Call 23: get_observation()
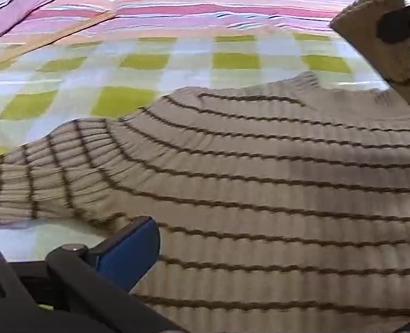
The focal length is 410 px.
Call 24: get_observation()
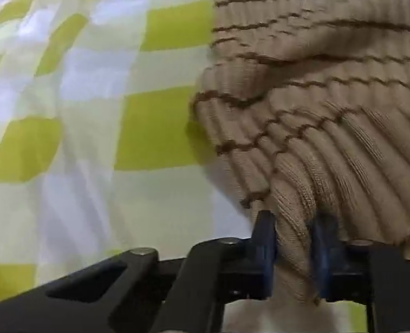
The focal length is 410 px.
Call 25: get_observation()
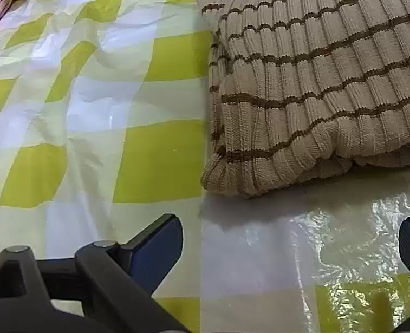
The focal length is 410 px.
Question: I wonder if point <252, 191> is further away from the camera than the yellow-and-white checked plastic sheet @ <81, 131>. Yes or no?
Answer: No.

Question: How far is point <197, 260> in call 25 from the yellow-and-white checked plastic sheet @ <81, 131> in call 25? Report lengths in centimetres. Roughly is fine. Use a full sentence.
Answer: The actual distance between point <197, 260> in call 25 and the yellow-and-white checked plastic sheet @ <81, 131> in call 25 is close to 13 centimeters.

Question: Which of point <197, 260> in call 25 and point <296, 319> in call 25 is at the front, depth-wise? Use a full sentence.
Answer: Of point <197, 260> in call 25 and point <296, 319> in call 25, the one in front from the camera's view is point <296, 319> in call 25.

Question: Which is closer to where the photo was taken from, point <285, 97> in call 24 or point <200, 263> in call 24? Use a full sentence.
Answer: For point <285, 97> in call 24 versus point <200, 263> in call 24, closer to the camera is point <200, 263> in call 24.

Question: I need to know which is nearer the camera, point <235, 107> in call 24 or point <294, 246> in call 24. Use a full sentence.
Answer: Measured from the camera, the closer of point <235, 107> in call 24 and point <294, 246> in call 24 is point <294, 246> in call 24.

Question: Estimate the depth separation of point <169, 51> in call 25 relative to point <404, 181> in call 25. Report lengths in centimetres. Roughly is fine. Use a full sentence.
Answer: The depth gap between point <404, 181> in call 25 and the farther point <169, 51> in call 25 is 13 centimeters.

